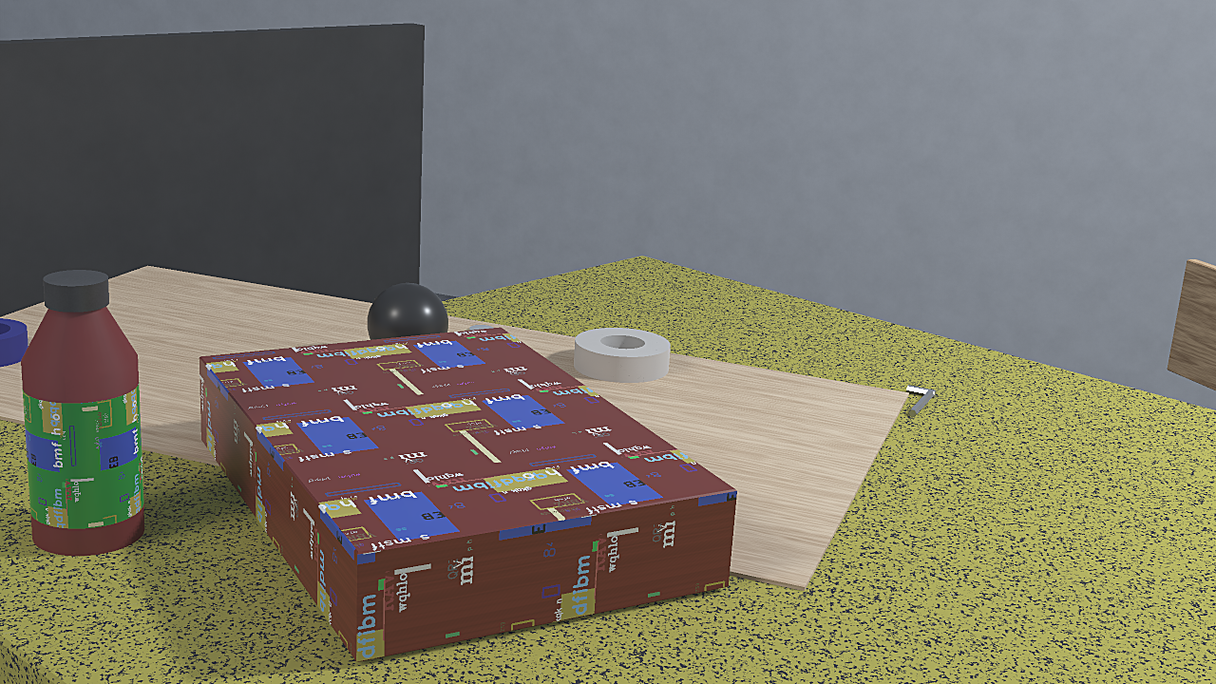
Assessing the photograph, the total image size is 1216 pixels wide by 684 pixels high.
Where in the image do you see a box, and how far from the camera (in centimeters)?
(458,487), 70.3 centimeters

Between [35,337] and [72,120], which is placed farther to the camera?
[72,120]

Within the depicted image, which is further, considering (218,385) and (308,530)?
(218,385)

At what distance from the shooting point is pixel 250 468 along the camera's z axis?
781 mm

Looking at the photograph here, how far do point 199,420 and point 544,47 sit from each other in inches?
101.35

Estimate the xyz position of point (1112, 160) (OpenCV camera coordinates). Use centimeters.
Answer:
(102.8, -37.0, 299.9)

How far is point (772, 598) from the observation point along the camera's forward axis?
0.735 meters

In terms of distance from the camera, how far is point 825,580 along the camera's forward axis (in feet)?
2.481

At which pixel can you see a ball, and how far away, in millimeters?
[407, 313], 1006 millimeters

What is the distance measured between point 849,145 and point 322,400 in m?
2.517

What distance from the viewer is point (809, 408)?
99.9cm

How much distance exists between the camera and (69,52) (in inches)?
49.24

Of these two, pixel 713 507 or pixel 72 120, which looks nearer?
pixel 713 507

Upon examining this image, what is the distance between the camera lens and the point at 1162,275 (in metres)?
3.023

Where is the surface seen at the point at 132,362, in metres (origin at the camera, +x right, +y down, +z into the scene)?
(-0.235, 0.010, 0.728)

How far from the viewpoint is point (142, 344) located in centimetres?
104.4

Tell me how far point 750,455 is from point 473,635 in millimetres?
288

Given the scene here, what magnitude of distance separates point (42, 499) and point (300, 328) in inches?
15.24

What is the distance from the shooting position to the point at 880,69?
10.235 feet
